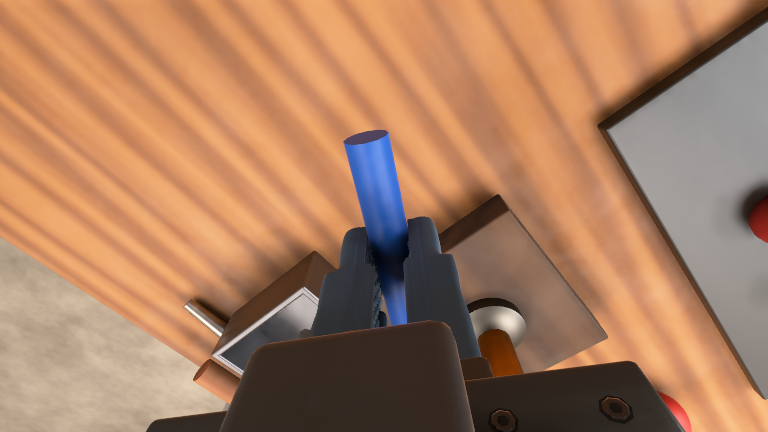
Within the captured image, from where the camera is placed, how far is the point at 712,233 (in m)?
0.283

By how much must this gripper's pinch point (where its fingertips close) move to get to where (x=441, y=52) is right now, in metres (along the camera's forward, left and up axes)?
(0.082, -0.033, 0.121)

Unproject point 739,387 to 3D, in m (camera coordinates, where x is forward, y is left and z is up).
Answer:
(0.382, -0.369, -0.178)

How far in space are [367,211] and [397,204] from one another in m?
0.011

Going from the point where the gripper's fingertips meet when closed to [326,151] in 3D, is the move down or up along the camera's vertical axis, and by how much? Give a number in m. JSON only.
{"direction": "up", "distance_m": 0.062}

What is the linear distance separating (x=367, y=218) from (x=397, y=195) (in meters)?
0.014

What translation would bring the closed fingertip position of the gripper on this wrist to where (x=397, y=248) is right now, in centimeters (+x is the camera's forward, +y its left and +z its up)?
(-1.8, -0.1, 0.2)

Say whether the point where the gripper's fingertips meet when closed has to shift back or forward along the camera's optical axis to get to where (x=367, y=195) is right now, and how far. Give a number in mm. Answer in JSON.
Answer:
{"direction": "back", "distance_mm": 28}

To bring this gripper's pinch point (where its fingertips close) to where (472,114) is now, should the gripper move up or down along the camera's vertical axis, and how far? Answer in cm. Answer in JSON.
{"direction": "up", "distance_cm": 8.5}

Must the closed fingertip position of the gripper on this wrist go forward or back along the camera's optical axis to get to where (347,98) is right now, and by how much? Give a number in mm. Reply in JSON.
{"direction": "forward", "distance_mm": 96}

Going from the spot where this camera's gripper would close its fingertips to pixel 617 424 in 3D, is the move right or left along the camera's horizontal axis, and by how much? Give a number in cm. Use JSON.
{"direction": "right", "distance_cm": 3.2}

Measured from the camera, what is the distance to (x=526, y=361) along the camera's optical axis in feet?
1.071

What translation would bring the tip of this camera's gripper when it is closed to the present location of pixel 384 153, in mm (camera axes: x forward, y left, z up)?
(-33, 4, 36)

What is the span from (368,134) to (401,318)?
0.077 meters

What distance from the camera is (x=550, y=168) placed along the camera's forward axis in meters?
0.275

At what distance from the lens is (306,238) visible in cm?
30.6

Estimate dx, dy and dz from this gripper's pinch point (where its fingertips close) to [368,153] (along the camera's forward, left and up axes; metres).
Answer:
(-0.036, 0.009, 0.035)

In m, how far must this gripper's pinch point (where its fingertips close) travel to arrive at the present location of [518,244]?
0.148

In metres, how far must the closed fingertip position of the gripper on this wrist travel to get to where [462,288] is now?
0.151

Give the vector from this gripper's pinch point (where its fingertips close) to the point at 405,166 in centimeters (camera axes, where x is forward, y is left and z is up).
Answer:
(11.8, -1.2, 5.1)
